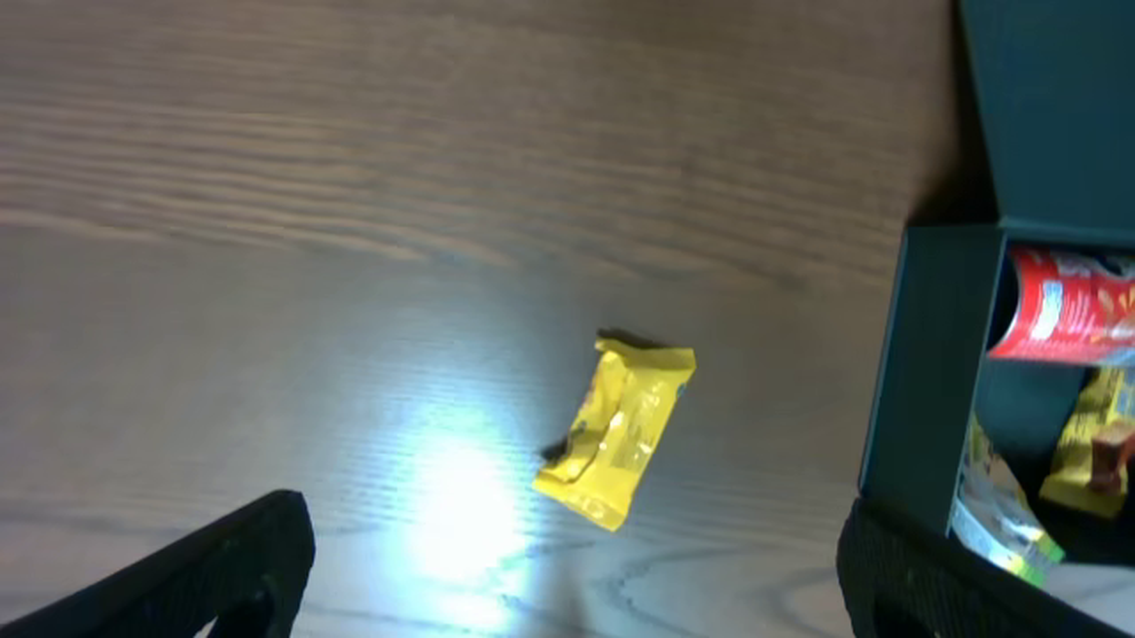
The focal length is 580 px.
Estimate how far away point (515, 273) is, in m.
0.362
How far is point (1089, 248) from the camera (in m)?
0.321
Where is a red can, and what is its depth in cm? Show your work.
Pixel: (1066, 298)
Opposite edges: (1062, 360), (1070, 254)
Size in the image = √((1070 - 1062)² + (360 - 254)²) = 106 px
Real size ≈ 5.9 cm
Distance from the camera = focal length · real size / size in the image = 580 · 5.9 / 106 = 32.3 cm
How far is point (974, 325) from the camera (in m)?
0.302
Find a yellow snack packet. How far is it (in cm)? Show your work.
Pixel: (589, 479)
Opposite edges: (574, 510), (649, 347)
Size in the image = √((649 - 574)² + (510 - 347)²) = 179 px
Real size ≈ 11.3 cm
Distance from the camera = focal length · real size / size in the image = 580 · 11.3 / 179 = 36.6 cm
